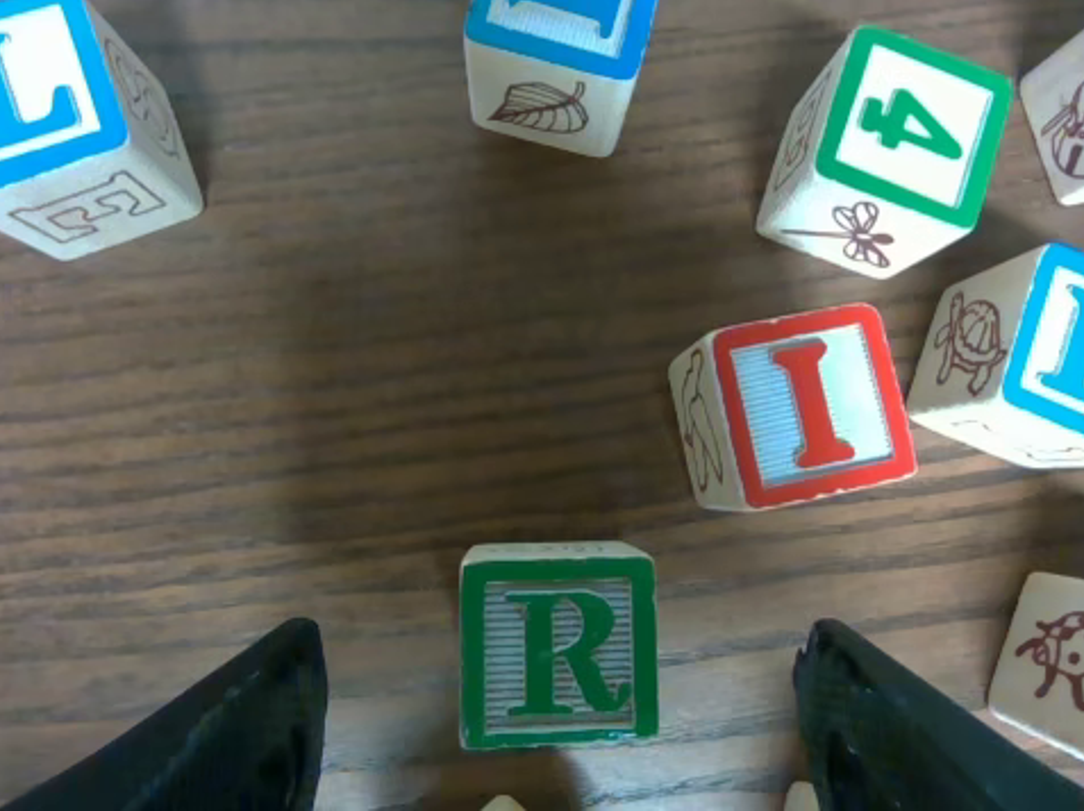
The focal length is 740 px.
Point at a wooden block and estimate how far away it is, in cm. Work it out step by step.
Pixel: (557, 598)
Endpoints: (462, 647), (655, 642)
Span in pixels = √((655 - 462)² + (647 - 642)²) = 193 px
Physical span ≈ 2.9 cm
Depth = focal length × physical span / span in pixels = 740 × 2.9 / 193 = 11.1 cm
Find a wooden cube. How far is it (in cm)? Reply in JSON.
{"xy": [1062, 337], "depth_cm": 12.2}
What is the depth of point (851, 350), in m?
0.119
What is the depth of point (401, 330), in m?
0.145
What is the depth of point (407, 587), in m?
0.139
